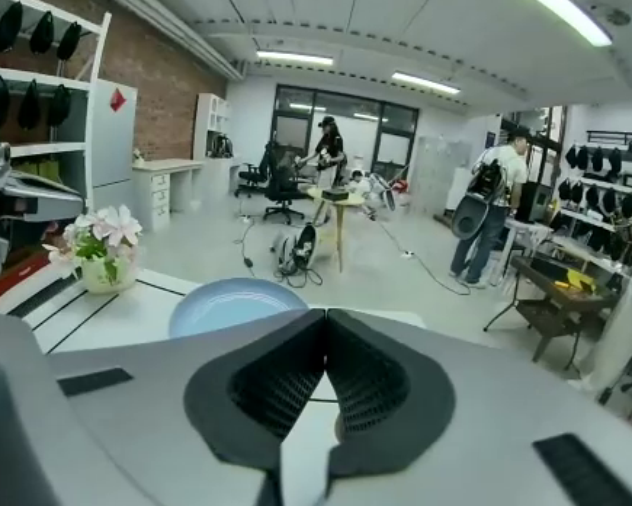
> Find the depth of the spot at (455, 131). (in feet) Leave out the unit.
13.3
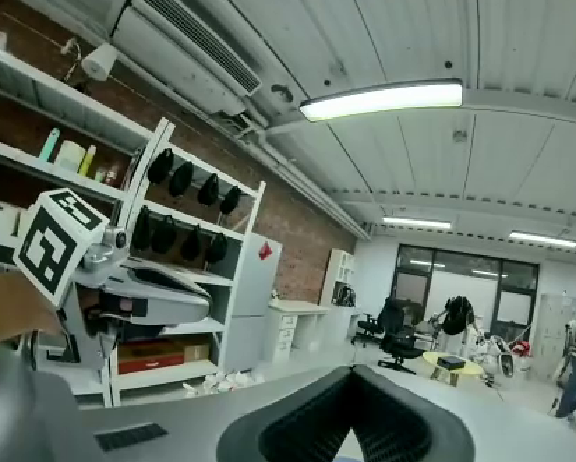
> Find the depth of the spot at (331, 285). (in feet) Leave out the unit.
13.8
